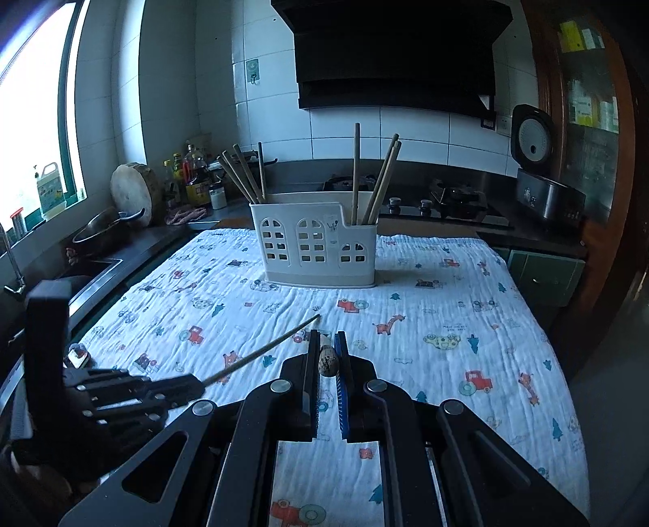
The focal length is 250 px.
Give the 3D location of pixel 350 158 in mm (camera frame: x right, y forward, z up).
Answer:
(129, 1096, 562)

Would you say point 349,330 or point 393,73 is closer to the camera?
point 349,330

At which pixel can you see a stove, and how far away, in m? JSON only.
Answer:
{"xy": [438, 203], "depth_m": 0.838}

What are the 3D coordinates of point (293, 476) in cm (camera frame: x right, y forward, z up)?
(-2.6, 16.6, -17.6)

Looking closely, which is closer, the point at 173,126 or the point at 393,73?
the point at 393,73

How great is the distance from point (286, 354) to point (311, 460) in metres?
0.137

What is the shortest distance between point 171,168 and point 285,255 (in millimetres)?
938

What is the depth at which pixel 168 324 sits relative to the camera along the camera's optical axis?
0.346 metres

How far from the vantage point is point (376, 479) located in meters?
0.159

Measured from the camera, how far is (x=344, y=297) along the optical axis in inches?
15.13

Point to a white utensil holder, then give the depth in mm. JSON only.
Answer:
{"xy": [314, 245], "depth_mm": 374}

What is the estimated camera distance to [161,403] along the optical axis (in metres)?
0.132

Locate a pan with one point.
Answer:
[105,229]

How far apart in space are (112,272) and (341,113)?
1119 mm

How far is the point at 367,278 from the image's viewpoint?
0.397 m

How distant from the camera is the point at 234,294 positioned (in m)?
0.408

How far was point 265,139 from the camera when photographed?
1.116 metres

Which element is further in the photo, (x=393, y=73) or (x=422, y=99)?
(x=422, y=99)

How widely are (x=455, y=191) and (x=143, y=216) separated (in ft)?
4.067

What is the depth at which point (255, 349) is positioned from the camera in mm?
303
